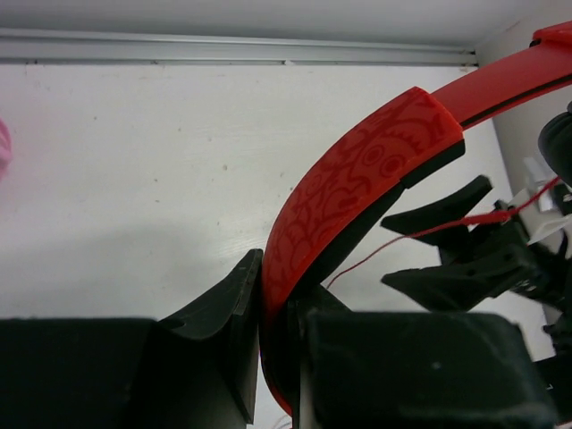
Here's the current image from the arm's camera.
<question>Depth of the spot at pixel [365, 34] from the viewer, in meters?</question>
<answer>The spot at pixel [365, 34] sits about 0.666m away.</answer>
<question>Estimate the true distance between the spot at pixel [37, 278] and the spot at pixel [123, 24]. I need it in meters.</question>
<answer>That's roughly 0.364m.</answer>
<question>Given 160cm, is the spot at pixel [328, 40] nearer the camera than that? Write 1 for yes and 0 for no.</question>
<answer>1</answer>
